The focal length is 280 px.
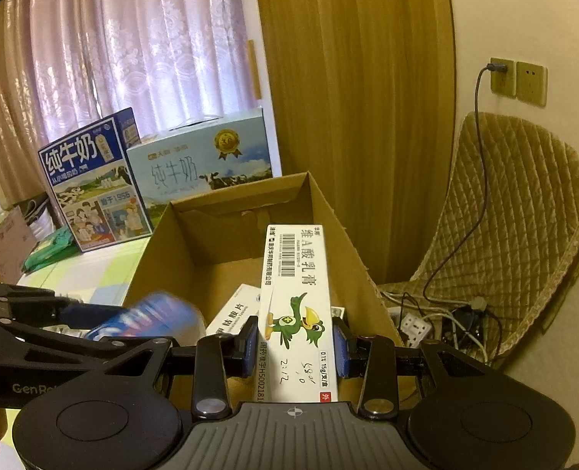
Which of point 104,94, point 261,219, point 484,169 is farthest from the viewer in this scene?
point 104,94

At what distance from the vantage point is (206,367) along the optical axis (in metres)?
0.07

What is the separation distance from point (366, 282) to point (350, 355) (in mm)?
129

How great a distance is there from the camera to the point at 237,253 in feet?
1.51

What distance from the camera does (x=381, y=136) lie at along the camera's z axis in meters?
0.68

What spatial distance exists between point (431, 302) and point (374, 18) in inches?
29.54

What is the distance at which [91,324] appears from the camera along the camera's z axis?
162mm

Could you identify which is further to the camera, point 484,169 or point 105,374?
point 484,169

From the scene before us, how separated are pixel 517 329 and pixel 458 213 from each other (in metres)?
0.33

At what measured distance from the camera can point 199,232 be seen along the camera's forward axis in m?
0.43

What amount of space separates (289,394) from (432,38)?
2.672 feet

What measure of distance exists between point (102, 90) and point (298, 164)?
1248mm

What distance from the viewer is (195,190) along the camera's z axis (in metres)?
0.54

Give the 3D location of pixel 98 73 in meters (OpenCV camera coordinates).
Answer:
(-0.993, -0.866, 1.075)

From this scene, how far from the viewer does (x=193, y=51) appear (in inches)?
45.17

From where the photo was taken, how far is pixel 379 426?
4.8 centimetres

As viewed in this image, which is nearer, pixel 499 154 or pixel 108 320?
pixel 108 320

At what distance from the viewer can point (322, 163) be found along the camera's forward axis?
700 millimetres

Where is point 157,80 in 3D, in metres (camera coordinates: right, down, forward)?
(-0.670, -0.801, 1.201)

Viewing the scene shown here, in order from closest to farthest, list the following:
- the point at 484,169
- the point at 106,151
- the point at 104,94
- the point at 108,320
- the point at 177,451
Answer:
the point at 177,451, the point at 108,320, the point at 106,151, the point at 484,169, the point at 104,94

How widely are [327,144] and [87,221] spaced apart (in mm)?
596

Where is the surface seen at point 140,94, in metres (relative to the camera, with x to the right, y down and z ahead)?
(-0.772, -0.744, 1.224)
